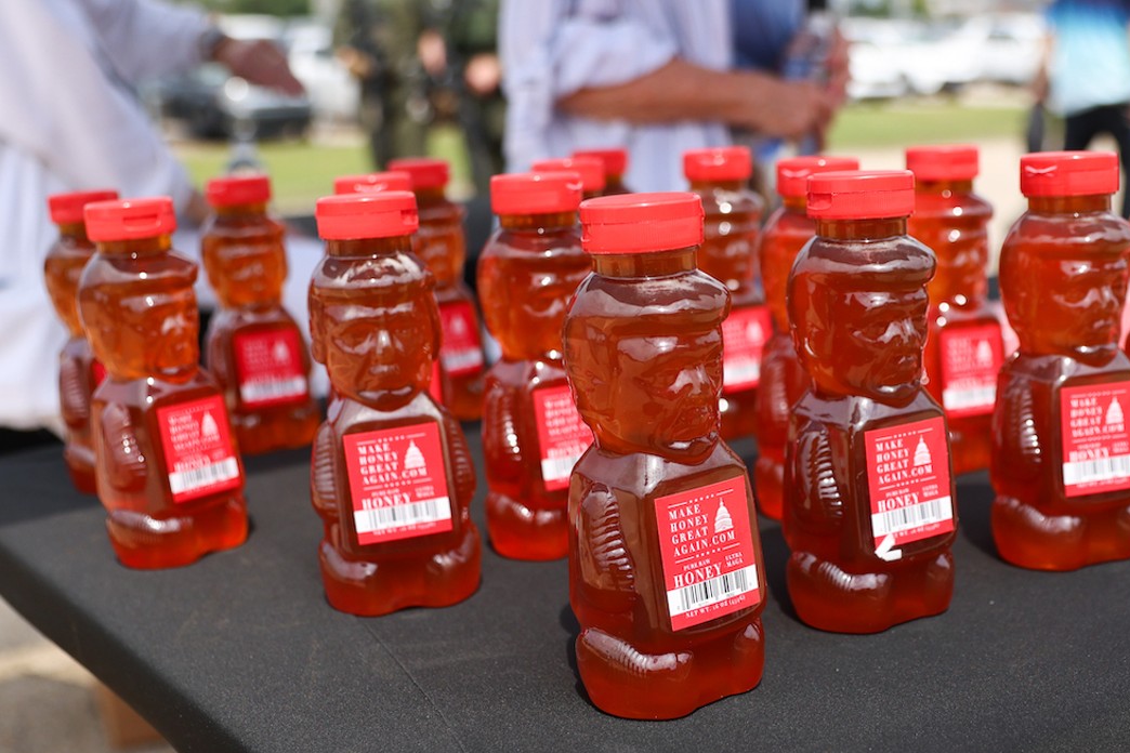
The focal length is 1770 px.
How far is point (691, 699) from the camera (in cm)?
59.5
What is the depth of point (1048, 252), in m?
0.67
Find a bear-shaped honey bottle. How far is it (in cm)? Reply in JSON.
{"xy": [658, 472], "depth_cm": 58.3}
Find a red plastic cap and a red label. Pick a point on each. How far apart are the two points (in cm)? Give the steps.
Red plastic cap: at (642, 222), depth ≈ 57.0 cm
Red label: at (707, 552), depth ≈ 58.9 cm
Gap in the image plane ≈ 10.9 cm
Depth gap = 58.9 − 57.0 = 1.9 cm
Distance = √(gap in the image plane² + depth gap²) = √(10.9² + 1.9²) = 11.1 cm
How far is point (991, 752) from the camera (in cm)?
56.9
